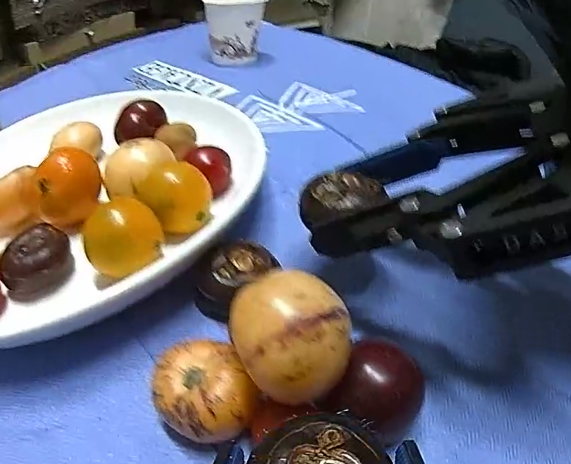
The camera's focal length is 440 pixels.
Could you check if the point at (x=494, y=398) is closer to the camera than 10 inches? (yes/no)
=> yes
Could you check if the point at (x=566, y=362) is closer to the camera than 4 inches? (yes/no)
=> no
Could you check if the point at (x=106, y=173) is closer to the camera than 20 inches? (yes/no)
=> yes
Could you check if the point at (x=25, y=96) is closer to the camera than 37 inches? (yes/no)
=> yes
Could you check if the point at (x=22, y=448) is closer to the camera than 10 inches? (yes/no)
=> yes
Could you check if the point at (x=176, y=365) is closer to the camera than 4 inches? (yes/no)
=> no
